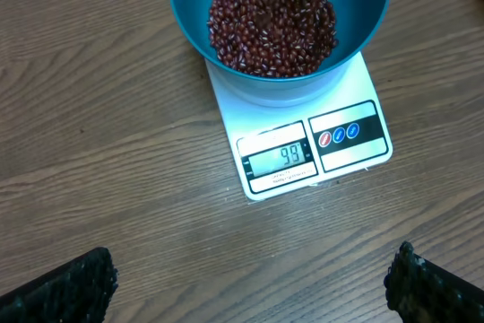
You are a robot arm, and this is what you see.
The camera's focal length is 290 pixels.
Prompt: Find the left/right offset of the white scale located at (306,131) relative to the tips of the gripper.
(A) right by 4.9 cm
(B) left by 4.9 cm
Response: (A)

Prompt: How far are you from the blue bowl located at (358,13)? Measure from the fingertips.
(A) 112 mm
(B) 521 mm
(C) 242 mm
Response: (C)

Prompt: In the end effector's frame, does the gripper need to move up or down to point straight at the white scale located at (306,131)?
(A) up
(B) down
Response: (B)

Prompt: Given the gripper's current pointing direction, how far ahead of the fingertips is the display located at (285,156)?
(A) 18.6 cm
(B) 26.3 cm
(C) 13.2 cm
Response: (A)

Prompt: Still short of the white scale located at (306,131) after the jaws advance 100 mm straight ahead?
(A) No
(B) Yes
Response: (B)

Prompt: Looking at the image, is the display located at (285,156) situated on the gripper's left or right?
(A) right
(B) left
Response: (A)

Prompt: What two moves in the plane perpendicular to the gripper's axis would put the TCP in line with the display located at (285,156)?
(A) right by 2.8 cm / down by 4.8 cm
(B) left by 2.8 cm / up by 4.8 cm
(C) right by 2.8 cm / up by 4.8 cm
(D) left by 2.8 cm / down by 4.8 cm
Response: (A)

